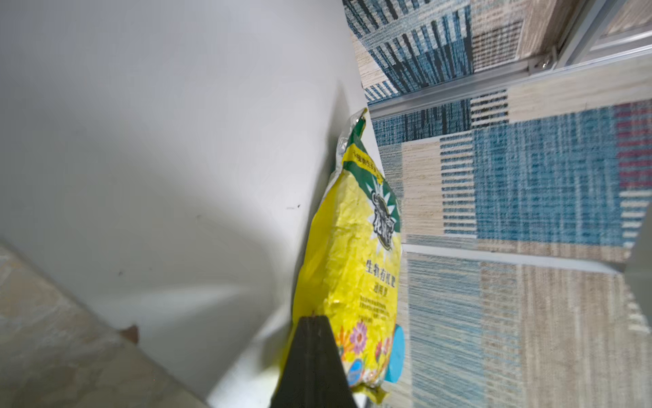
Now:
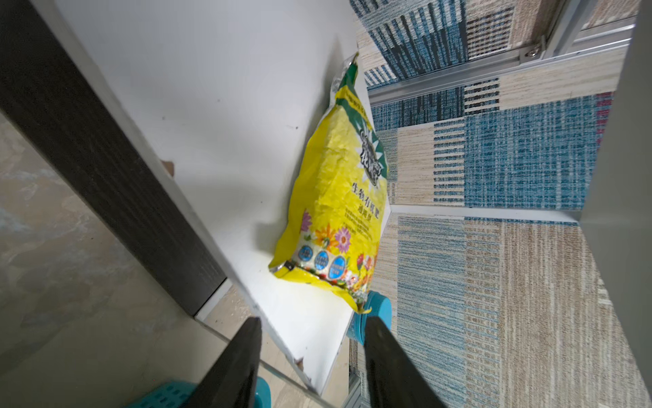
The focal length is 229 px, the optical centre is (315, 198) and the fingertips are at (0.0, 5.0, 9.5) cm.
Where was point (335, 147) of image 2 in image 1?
[345, 224]
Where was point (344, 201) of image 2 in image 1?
[358, 289]
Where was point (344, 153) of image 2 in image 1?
[356, 228]
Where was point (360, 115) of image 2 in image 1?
[370, 173]
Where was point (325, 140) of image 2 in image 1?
[333, 217]
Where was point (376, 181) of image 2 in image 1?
[390, 241]
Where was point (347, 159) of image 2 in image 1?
[359, 235]
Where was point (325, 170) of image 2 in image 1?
[334, 258]
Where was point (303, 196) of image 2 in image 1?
[309, 295]
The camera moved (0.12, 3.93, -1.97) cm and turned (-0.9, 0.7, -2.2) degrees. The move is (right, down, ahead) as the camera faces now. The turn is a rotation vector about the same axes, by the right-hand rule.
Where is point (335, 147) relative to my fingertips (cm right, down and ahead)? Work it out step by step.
In image 1: (345, 224)
Lens distortion: small
Corrected for the turn = (345, 224) rotated by (0.9, -0.7, 2.2) degrees = (341, 221)
Shift in y = 221 - 147 = 74 px
Pixels from centre = 221 - 198 = 23 px
Depth = (focal length × move down - pixels from centre × move ahead) / shift = (229 × 3.93 - 23 × (-1.97)) / 74 = (899.97 - (-45.31)) / 74 = 945.28 / 74 = 12.8 cm
Right of the camera ≈ 1.1 cm
Down from the camera ≈ -2.7 cm
From the fingertips = (right, down, depth) - fingertips = (1.1, -2.7, 12.8) - (0.0, 5.0, 9.5) = (1.1, -7.7, 3.3) cm
Between the fingers? no
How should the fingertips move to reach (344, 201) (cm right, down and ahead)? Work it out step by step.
In image 1: (358, 289)
Lens distortion: small
Corrected for the turn = (358, 289) rotated by (0.9, -0.7, 2.2) degrees = (351, 286)
Shift in y = 286 - 201 = 85 px
Pixels from centre = 286 - 198 = 88 px
Depth = (focal length × move down - pixels from centre × move ahead) / shift = (229 × 3.93 - 88 × (-1.97)) / 85 = (899.97 - (-173.36)) / 85 = 1073.33 / 85 = 12.6 cm
Right of the camera = (x - centre x) × depth / focal length = (344 - 315) × 12.6 / 229 = 1.6 cm
Down from the camera = (y - centre y) × depth / focal length = (201 - 198) × 12.6 / 229 = 0.2 cm
From the fingertips = (right, down, depth) - fingertips = (1.6, 0.2, 12.6) - (0.0, 5.0, 9.5) = (1.6, -4.8, 3.1) cm
Between the fingers? no
